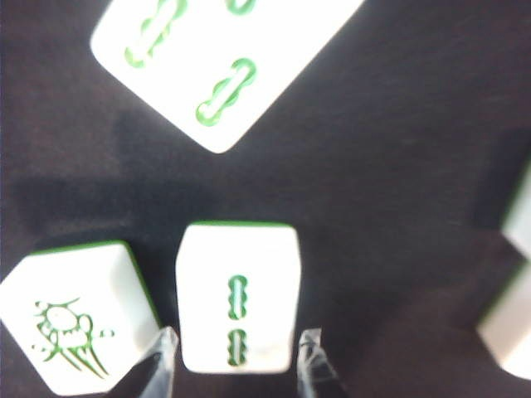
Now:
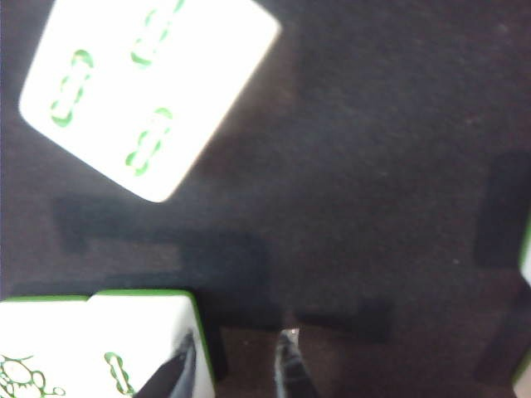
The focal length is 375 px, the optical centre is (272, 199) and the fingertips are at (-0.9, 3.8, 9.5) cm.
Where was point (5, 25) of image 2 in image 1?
out of view
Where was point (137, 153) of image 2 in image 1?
[210, 103]
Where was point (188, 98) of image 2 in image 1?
[273, 51]
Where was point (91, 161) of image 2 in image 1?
[159, 107]
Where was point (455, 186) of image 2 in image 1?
[468, 155]
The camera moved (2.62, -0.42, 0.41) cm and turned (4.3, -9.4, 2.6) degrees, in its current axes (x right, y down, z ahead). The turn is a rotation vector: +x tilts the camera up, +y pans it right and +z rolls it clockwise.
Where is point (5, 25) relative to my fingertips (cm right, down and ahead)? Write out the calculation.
In image 1: out of view, so can't triangulate
Depth ≈ 8.8 cm
Right of the camera = (x - centre x) * depth / focal length = (5 - 272) * 8.8 / 375 = -6.3 cm
Down from the camera = (y - centre y) * depth / focal length = (25 - 199) * 8.8 / 375 = -4.1 cm
From the fingertips = (right, down, depth) - fingertips = (-6.3, -4.1, 8.8) - (-0.9, 3.8, 9.5) = (-5.4, -7.9, -0.7) cm
Is that point where the fingertips would close? no
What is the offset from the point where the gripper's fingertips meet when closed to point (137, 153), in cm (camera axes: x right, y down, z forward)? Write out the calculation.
In image 1: (210, 103)
Lens distortion: small
Corrected for the turn = (210, 103) rotated by (-4.3, 9.4, -2.6) degrees = (269, 135)
Parallax in x = 269 - 137 = 132 px
Pixels from centre = 269 - 272 = -3 px
Depth = (focal length * move right - pixels from centre * move ahead) / parallax = (375 * 2.62 - (-3) * 0.41) / 132 = (982.5 - (-1.23)) / 132 = 983.73 / 132 = 7.5 cm
Right of the camera = (x - centre x) * depth / focal length = (137 - 272) * 7.5 / 375 = -2.7 cm
Down from the camera = (y - centre y) * depth / focal length = (153 - 199) * 7.5 / 375 = -0.9 cm
From the fingertips = (right, down, depth) - fingertips = (-2.7, -0.9, 7.5) - (-0.9, 3.8, 9.5) = (-1.8, -4.7, -2.0) cm
Is that point where the fingertips would close? no
